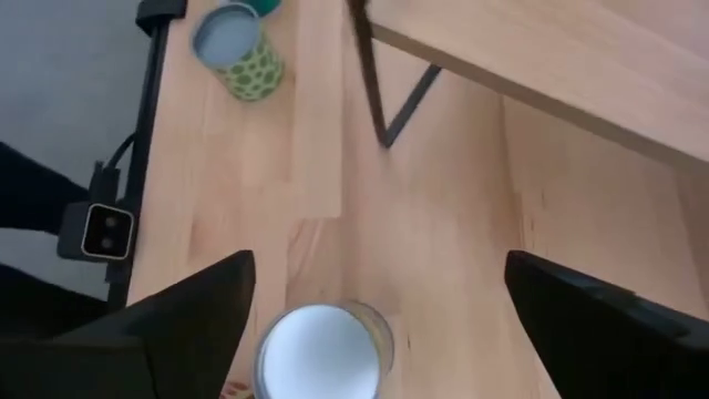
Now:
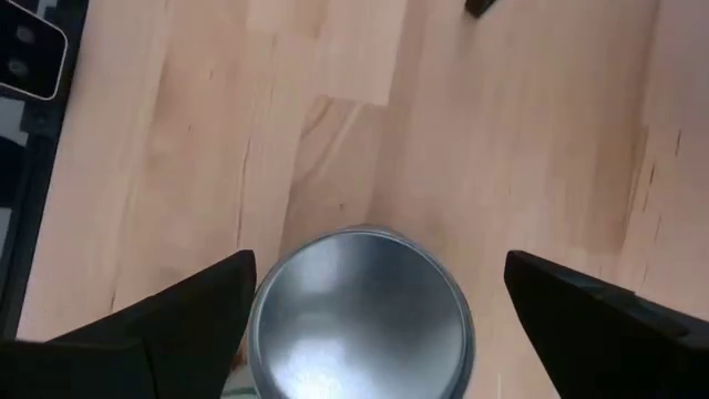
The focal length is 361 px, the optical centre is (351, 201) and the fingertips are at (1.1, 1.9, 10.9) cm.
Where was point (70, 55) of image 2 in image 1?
[134, 227]
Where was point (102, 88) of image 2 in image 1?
[155, 242]
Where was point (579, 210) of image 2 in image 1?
[488, 259]
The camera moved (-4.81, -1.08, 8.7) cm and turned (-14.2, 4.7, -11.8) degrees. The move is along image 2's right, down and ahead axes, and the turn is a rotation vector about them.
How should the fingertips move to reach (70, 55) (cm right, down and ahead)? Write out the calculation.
Match in image 1: (134, 227)
Lens distortion: small
Corrected for the turn = (134, 227) rotated by (14.2, -4.7, 11.8) degrees = (93, 84)
Shift in y = 84 − 55 = 29 px
Pixels from centre = 84 − 201 = -117 px
Depth = (focal length × move down − pixels from centre × move ahead) ÷ shift = (361 × (-1.08) − (-117) × 8.7) ÷ 29 = (-389.88 − (-1017.9)) ÷ 29 = 628.02 ÷ 29 = 21.7 cm
Right of the camera ≈ -17.2 cm
Down from the camera ≈ -8.9 cm
Offset = (right, down, depth) − fingertips = (-17.2, -8.9, 21.7) − (1.1, 1.9, 10.9) = (-18.3, -10.8, 10.8) cm
Between the fingers? no
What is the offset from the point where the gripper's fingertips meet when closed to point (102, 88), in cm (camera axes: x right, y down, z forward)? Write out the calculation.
Match in image 1: (155, 242)
Lens distortion: small, but there's too little parallax to triangulate reliably
Depth ≈ 22.1 cm
Right of the camera ≈ -15.5 cm
Down from the camera ≈ -7.1 cm
Offset = (right, down, depth) − fingertips = (-15.5, -7.1, 22.1) − (1.1, 1.9, 10.9) = (-16.6, -9.0, 11.2) cm
Between the fingers? no
